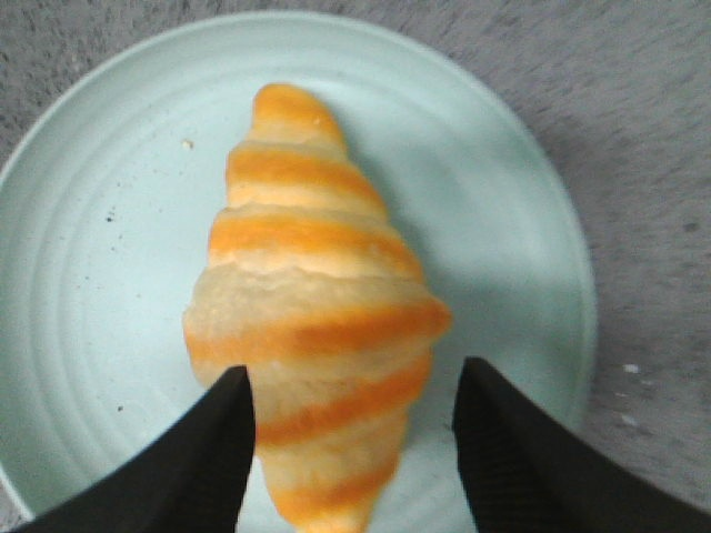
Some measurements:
3D dist pixel [551, 499] to pixel [361, 90] = 186 millimeters.
more distant: pixel [92, 476] or pixel [551, 499] = Pixel [92, 476].
distance from pixel [619, 360] to pixel [342, 244] = 129 millimeters.
camera-to-pixel [437, 78] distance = 215 millimeters.
dist pixel [437, 78] to pixel [92, 476] = 189 millimeters.
depth at pixel [361, 90] = 223 millimeters.
